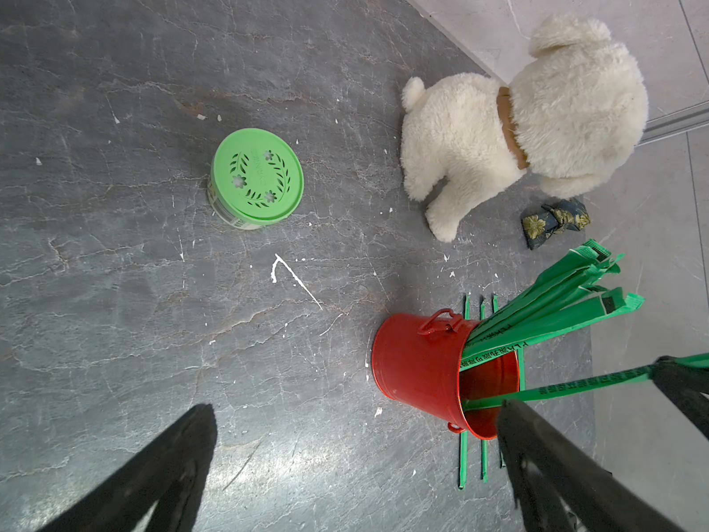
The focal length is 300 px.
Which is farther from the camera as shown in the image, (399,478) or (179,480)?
(399,478)

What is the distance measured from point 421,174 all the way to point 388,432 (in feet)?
0.913

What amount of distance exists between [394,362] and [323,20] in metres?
0.354

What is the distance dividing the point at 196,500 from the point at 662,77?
88.2 cm

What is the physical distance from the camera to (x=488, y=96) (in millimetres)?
304

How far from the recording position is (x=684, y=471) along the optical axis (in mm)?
602

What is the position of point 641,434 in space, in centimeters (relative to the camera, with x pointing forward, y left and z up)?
(65.4, -62.7, -34.3)

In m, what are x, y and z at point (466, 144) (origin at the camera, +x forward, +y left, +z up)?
(0.314, -0.121, 0.123)

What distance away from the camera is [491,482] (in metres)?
0.432

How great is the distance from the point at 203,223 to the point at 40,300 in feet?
0.347

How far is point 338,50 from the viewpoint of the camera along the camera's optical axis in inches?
12.99

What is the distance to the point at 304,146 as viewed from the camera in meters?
0.299

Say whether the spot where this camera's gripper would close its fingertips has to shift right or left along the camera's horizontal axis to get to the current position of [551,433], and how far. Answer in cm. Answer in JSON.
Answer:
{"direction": "right", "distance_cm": 4.9}

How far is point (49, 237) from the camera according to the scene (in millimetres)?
194

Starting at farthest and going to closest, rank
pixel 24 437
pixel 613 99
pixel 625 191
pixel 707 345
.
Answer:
pixel 625 191 → pixel 707 345 → pixel 613 99 → pixel 24 437

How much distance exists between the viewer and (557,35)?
0.257m

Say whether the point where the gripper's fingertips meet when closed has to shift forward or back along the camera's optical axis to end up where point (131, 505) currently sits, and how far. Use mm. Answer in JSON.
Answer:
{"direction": "back", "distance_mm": 32}

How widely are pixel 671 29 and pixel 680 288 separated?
47.5 cm

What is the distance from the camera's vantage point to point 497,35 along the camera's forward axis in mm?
486

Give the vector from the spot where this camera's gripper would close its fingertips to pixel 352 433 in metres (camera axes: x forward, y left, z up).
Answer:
(0.213, 0.003, -0.113)

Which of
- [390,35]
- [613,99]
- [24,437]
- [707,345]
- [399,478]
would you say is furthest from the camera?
[707,345]

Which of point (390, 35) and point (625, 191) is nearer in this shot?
point (390, 35)

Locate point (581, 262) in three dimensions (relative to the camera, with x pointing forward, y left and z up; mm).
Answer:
(193, -148, 2)

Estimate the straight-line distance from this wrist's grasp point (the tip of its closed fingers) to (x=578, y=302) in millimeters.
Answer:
181

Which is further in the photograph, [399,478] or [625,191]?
[625,191]

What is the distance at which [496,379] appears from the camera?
0.974 feet

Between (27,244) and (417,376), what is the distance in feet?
0.964
